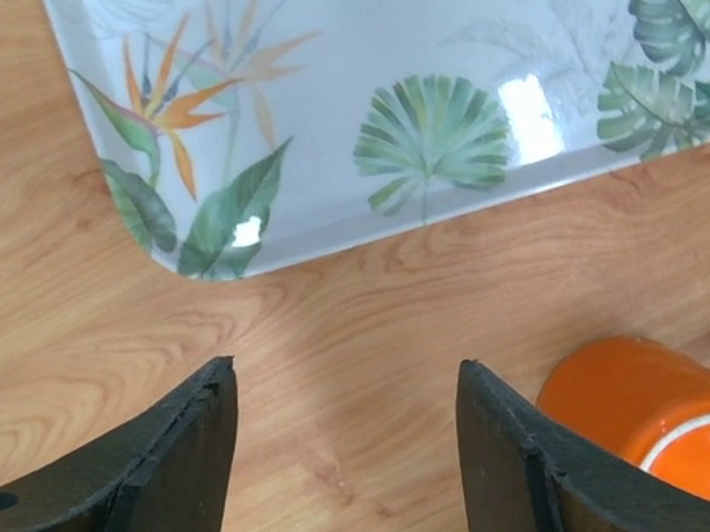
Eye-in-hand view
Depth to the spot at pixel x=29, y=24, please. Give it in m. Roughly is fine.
Roughly 0.30 m.
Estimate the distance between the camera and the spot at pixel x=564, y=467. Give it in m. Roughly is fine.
Roughly 0.09 m.
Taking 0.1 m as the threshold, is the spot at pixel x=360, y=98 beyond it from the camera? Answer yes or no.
Yes.
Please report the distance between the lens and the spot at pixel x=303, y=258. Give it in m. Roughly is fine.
Roughly 0.31 m.
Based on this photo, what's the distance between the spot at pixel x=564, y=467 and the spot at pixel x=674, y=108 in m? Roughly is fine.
Roughly 0.28 m.
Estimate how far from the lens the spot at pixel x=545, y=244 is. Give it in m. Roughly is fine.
Roughly 0.33 m.
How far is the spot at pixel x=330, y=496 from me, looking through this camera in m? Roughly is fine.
Roughly 0.34 m.
